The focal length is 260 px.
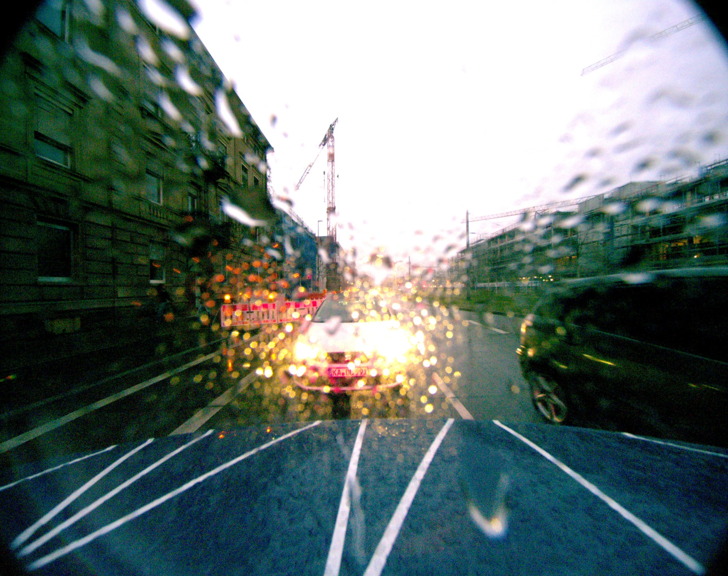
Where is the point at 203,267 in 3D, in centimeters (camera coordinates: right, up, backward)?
(-976, 141, -1545)

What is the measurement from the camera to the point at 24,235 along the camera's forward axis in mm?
7062

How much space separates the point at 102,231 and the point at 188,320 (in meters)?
5.00

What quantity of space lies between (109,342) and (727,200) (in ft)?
199

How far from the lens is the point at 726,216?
3634cm

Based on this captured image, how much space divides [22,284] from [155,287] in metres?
4.26

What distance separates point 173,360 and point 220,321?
473cm

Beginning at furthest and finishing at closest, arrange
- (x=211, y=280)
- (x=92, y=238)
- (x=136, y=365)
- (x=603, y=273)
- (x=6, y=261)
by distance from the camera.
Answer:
(x=603, y=273), (x=211, y=280), (x=92, y=238), (x=6, y=261), (x=136, y=365)

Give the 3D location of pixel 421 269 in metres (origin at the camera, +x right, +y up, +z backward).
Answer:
(11.42, 4.30, -52.44)

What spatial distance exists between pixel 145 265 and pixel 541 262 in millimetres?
81899

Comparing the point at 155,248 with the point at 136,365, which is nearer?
the point at 136,365

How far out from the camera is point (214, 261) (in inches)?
619

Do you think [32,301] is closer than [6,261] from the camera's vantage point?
No

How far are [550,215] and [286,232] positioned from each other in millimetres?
68467

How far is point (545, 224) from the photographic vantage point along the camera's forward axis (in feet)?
244

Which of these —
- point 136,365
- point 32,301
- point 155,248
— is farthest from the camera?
point 155,248

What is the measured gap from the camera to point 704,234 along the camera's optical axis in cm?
3428

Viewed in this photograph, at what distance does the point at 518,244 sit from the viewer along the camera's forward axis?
79.7 metres

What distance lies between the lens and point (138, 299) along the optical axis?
34.1 feet

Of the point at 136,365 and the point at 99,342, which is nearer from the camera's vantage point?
the point at 136,365

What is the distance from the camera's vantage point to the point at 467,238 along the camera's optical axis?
89.6 ft

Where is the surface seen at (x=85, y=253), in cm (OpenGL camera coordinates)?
(-942, 125, -860)

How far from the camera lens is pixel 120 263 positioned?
31.9 ft
